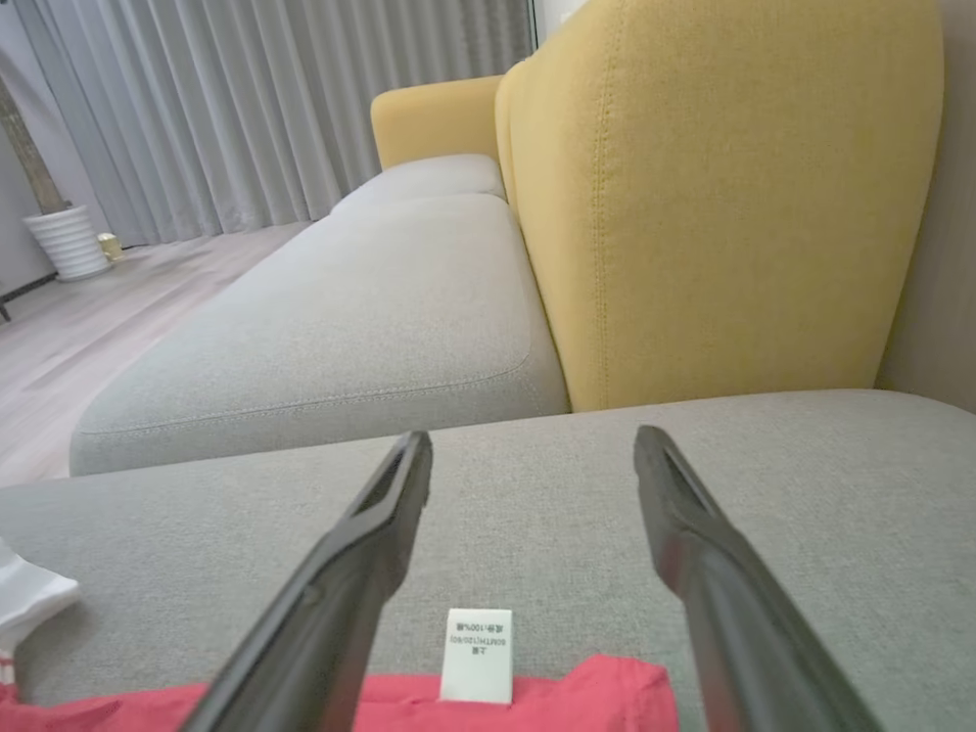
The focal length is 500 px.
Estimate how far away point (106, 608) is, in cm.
24.8
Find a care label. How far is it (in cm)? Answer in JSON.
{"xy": [476, 640], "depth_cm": 19.7}
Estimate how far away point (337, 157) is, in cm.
328.3
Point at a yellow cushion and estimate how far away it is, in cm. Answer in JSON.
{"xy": [718, 199], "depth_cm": 38.7}
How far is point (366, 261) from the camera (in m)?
0.826
